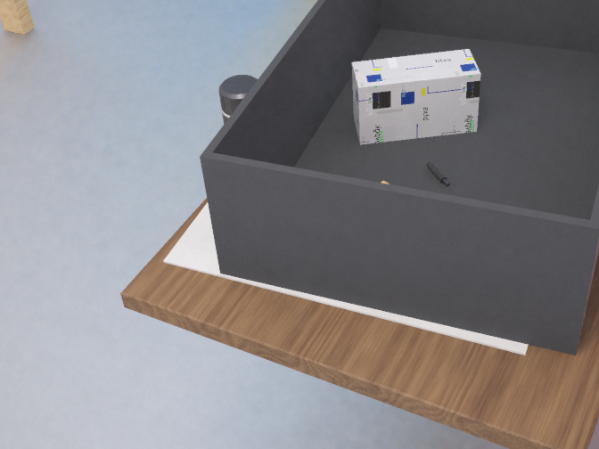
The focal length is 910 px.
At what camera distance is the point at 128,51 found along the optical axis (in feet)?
8.974

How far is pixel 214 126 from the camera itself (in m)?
2.398

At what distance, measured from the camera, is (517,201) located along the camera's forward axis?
111.5cm

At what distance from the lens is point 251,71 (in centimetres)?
259.2

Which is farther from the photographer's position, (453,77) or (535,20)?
(535,20)

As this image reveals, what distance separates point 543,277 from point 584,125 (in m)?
0.413

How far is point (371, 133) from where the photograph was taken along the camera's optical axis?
121.4cm

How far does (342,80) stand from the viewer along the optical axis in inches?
52.15

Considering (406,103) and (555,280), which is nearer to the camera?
(555,280)

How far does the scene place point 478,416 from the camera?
88.7 cm

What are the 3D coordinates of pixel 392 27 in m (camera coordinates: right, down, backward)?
(0.148, -0.313, -1.452)

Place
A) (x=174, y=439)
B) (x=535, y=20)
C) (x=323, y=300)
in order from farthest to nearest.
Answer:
1. (x=174, y=439)
2. (x=535, y=20)
3. (x=323, y=300)

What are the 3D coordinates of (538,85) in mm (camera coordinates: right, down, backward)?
(338, -198, -1304)

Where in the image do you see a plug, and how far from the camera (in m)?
(438,174), 1.153 m

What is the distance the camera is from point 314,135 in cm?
125.0

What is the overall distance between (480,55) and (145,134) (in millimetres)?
1224

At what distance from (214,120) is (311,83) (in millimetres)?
1244

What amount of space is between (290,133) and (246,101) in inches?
5.84

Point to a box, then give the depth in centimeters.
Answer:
[415, 96], 118.4 centimeters
